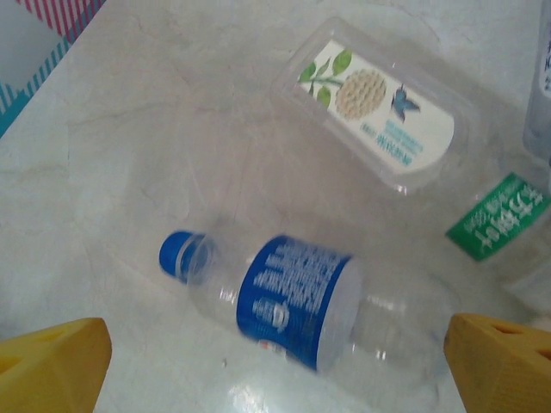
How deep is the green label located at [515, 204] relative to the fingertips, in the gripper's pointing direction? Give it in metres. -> The green label located at [515, 204] lies ahead of the gripper tips, along the gripper axis, by 0.054m.
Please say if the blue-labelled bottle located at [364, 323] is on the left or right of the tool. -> Measured against the claw, the blue-labelled bottle located at [364, 323] lies right.
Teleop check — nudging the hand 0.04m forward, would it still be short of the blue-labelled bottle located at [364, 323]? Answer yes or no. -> yes
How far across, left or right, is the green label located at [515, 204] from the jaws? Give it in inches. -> Measured sideways from the fingers, the position of the green label located at [515, 204] is 3.8in right.
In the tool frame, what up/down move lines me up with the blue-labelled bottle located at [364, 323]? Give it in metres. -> In the gripper frame, the vertical correction needed to align with the blue-labelled bottle located at [364, 323] is 0.065m down.
